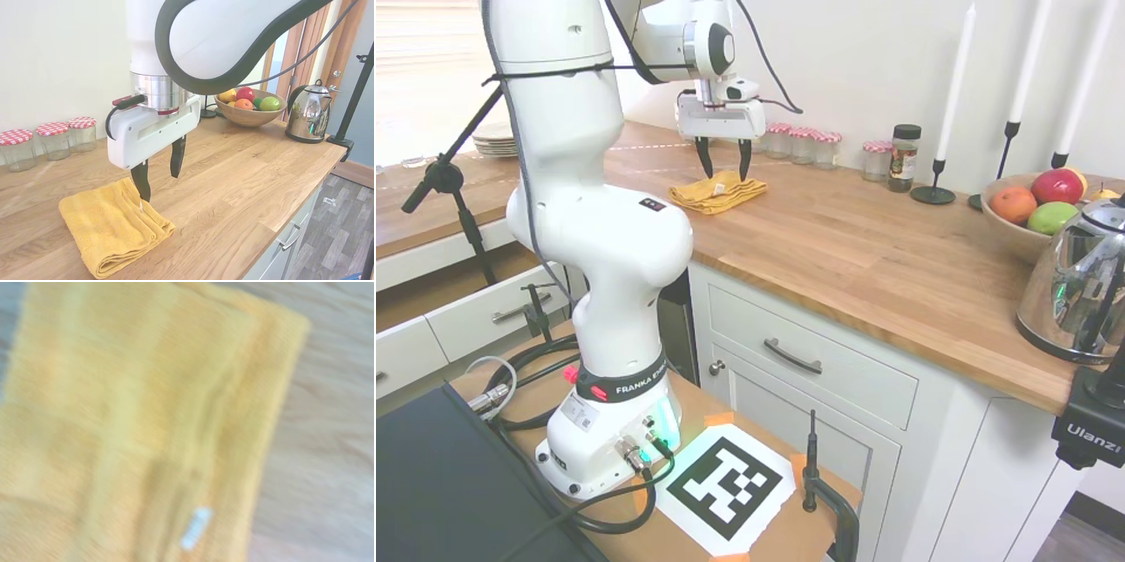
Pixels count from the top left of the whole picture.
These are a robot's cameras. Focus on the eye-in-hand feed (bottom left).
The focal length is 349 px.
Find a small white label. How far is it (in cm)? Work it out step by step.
Location: (195, 530)
Endpoints: (185, 549), (207, 506)
Size in pixels = √((207 - 185)² + (549 - 506)²) = 48 px
Real size ≈ 3.0 cm
Distance = focal length × real size / size in pixels = 349 × 3.0 / 48 = 21.8 cm
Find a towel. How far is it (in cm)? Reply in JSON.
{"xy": [134, 416], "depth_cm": 22.7}
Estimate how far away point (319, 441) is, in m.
0.24
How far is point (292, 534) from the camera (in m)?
0.23
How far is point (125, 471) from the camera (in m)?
0.22
